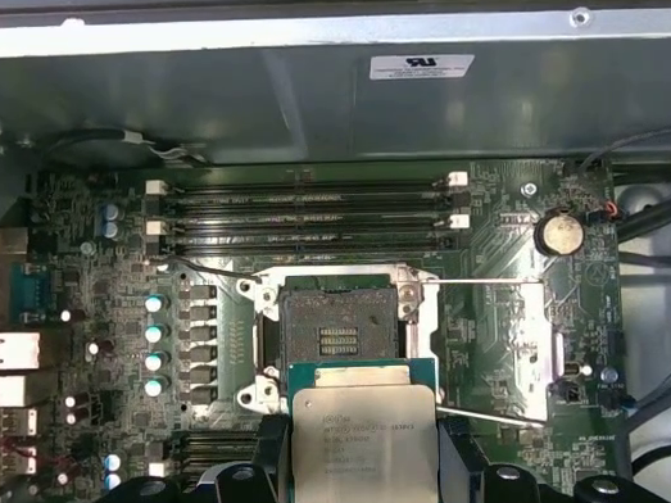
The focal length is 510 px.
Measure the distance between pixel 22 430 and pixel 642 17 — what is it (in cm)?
29.2

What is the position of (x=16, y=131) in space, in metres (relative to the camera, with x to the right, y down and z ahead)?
(-0.127, -0.048, 0.199)

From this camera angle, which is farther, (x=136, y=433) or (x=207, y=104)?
(x=136, y=433)

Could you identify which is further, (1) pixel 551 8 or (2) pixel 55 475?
(2) pixel 55 475

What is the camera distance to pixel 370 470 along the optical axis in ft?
0.505

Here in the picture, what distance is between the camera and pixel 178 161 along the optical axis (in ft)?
0.851

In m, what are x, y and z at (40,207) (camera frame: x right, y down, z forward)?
(-0.155, -0.023, 0.264)

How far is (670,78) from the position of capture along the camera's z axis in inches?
6.28

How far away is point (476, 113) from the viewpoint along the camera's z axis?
0.199 metres

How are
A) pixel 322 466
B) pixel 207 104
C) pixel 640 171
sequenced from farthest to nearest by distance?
pixel 640 171 → pixel 207 104 → pixel 322 466

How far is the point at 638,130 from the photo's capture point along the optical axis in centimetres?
22.3

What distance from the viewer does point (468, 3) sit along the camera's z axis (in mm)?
115

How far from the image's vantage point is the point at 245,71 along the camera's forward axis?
152mm

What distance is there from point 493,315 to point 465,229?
0.048 meters

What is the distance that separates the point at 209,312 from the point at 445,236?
0.124 metres

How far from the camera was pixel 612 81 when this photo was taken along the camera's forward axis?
164mm

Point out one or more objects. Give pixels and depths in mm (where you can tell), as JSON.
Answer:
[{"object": "thin wire locking levers", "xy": [489, 282]}, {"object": "cpu", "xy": [363, 442], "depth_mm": 154}]

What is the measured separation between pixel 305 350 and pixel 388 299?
4.8cm
